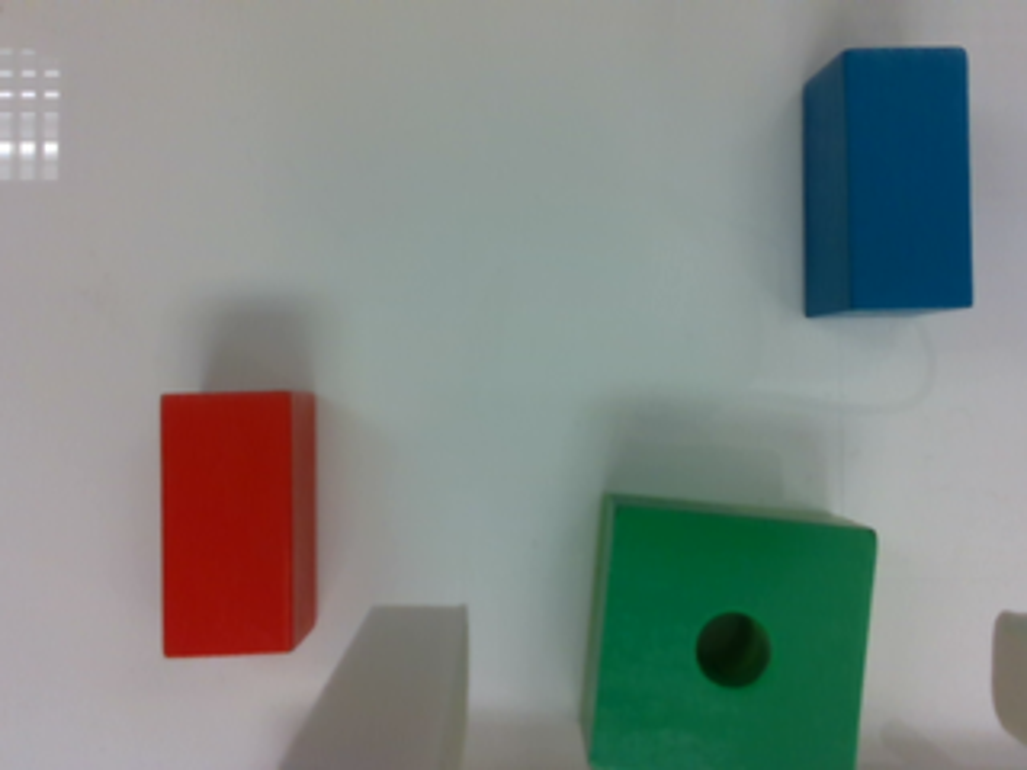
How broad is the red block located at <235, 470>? 3.5 centimetres
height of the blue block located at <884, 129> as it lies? 2.8 centimetres
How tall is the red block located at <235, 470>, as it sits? 3.0 centimetres
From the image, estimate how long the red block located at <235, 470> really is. 5.8 centimetres
